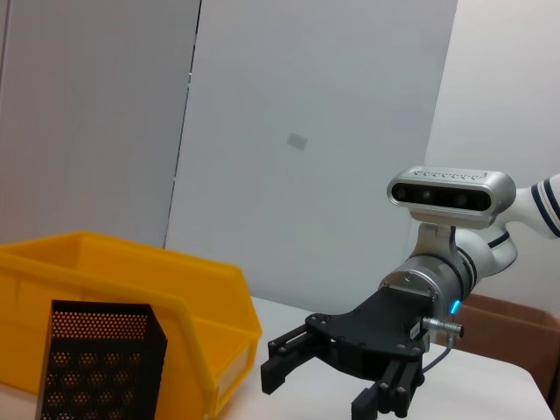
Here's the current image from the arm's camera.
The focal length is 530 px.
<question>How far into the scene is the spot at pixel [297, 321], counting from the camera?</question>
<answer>78.6 centimeters</answer>
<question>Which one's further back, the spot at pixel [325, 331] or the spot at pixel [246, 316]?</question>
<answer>the spot at pixel [246, 316]</answer>
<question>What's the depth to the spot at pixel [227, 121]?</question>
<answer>89.0 centimeters</answer>
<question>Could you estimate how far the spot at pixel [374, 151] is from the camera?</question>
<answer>84.1 centimeters</answer>
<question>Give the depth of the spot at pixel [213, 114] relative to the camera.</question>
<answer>89.3 centimeters</answer>
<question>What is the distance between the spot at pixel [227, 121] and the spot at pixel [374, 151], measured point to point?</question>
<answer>24.8 centimeters</answer>
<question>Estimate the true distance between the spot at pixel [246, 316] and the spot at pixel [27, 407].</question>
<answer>20.6 centimeters</answer>
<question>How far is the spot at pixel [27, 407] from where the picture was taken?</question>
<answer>44.6 centimeters</answer>
